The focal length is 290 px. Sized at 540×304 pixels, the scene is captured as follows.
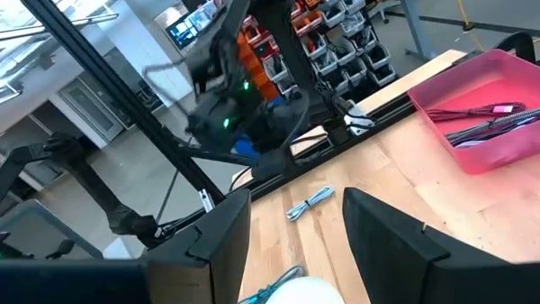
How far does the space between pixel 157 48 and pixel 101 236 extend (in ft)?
11.164

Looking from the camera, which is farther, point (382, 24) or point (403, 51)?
point (382, 24)

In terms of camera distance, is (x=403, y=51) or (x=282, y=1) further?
(x=403, y=51)

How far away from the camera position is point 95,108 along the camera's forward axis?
5.210 metres

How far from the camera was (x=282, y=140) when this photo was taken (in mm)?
466

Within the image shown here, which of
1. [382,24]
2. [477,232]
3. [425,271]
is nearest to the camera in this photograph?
[425,271]

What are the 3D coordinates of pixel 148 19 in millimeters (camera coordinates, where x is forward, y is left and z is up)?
(4911, 2070, 2246)

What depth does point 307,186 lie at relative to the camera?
0.707m

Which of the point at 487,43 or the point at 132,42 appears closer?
the point at 487,43

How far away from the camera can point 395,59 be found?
284.2 cm

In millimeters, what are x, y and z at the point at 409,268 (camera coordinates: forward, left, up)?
(66, -31, -26)

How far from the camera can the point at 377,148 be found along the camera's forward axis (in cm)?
67.1

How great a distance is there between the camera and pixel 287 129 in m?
0.471

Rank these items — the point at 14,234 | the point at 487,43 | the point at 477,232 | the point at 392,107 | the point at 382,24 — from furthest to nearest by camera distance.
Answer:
the point at 382,24 → the point at 487,43 → the point at 14,234 → the point at 392,107 → the point at 477,232

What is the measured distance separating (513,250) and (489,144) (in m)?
0.156

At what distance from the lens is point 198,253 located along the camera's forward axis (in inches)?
2.39

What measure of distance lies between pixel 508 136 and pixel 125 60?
572.6 cm

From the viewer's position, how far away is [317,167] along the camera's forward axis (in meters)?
0.741

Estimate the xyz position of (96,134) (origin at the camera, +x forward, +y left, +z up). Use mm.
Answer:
(5257, 3145, 310)

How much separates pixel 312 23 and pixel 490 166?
6.313ft

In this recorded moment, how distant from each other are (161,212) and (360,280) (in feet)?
9.644

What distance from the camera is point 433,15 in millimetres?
3165

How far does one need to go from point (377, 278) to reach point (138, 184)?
14.342 ft
